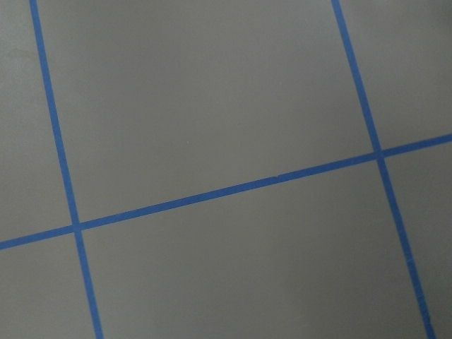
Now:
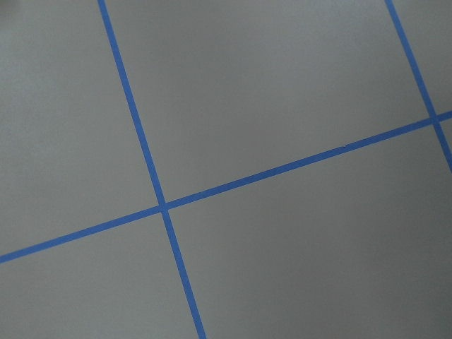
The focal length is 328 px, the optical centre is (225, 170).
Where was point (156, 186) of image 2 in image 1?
[71, 203]
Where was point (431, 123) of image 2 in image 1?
[374, 159]
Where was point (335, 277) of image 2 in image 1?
[253, 319]
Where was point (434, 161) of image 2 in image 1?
[374, 200]
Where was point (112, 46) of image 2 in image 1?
[39, 49]
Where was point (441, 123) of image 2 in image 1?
[385, 159]
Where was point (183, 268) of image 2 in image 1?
[92, 294]
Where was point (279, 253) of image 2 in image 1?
[195, 288]
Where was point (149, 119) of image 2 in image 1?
[70, 131]
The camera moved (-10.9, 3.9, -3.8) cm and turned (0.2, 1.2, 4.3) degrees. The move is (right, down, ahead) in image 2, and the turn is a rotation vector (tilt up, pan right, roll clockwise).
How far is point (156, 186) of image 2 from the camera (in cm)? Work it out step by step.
In image 1: (71, 203)
Lens distortion: small
Without the rotation = (71, 203) rotated by (-0.2, -1.2, -4.3) degrees = (65, 216)
Parallax in x = 65 - 156 = -91 px
Pixels from centre = 65 - 225 = -160 px
Depth = (focal length * move right - pixels from centre * move ahead) / parallax = (328 * (-10.9) - (-160) * (-3.8)) / (-91) = (-3575.2 - 608) / (-91) = -4183.2 / (-91) = 46.0 cm
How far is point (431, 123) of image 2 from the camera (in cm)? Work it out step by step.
In image 1: (374, 159)
Lens distortion: small
Without the rotation = (374, 159) rotated by (-0.2, -1.2, -4.3) degrees = (365, 149)
Parallax in x = 365 - 431 = -66 px
Pixels from centre = 365 - 225 = 140 px
Depth = (focal length * move right - pixels from centre * move ahead) / parallax = (328 * (-10.9) - 140 * (-3.8)) / (-66) = (-3575.2 - (-532)) / (-66) = -3043.2 / (-66) = 46.1 cm
